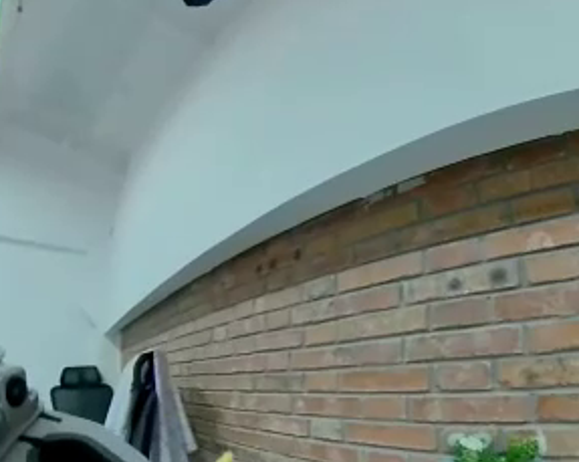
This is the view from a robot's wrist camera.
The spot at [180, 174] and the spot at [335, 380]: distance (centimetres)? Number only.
130.2

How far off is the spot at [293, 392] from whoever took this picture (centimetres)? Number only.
78.1

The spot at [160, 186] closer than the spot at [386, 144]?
no

